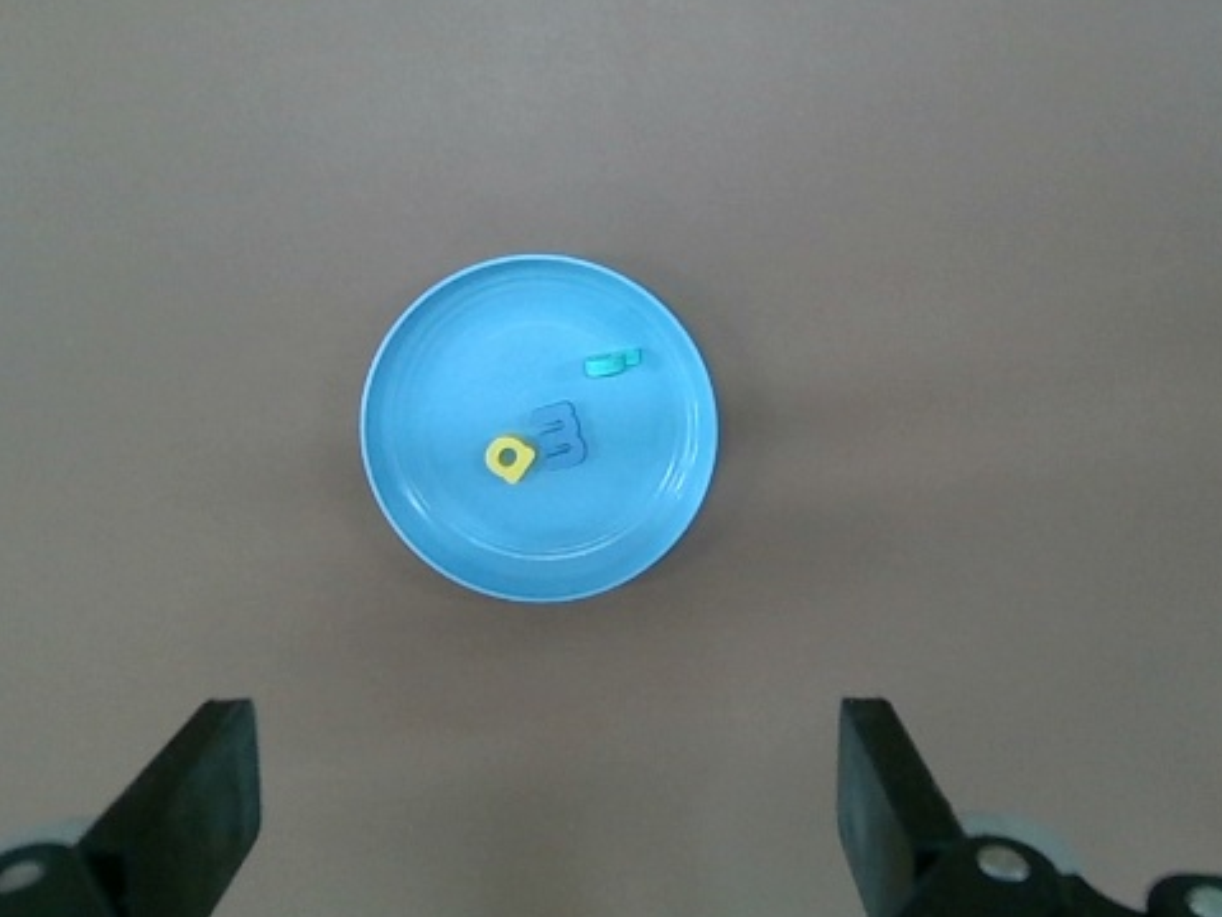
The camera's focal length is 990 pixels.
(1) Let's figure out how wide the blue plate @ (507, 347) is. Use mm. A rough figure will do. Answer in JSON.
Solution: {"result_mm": 196}
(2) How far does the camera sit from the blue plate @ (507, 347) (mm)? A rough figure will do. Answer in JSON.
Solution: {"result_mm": 558}
